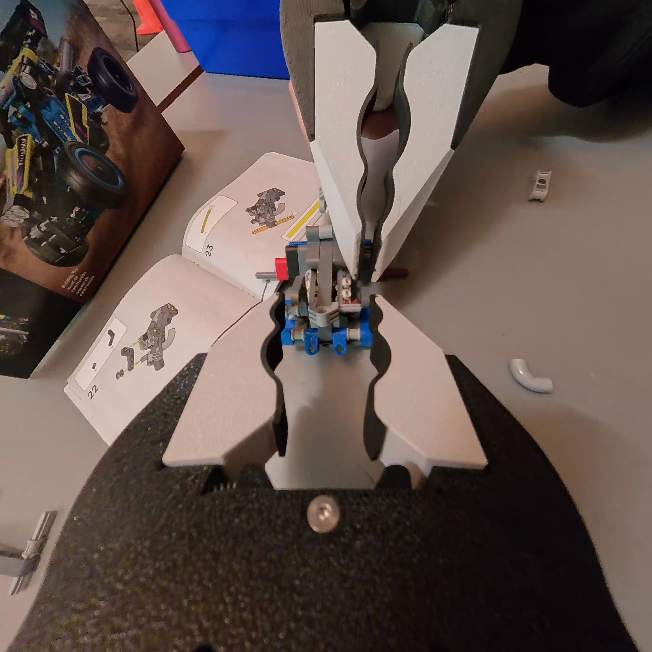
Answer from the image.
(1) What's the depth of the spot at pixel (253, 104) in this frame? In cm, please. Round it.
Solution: 30 centimetres
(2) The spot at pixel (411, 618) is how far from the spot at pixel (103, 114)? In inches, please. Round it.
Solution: 13 inches
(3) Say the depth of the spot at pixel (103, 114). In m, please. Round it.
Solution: 0.22 metres
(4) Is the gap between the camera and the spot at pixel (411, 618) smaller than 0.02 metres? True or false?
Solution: false
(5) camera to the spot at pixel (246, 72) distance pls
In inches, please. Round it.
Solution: 13 inches
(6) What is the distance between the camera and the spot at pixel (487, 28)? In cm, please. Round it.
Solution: 10 centimetres
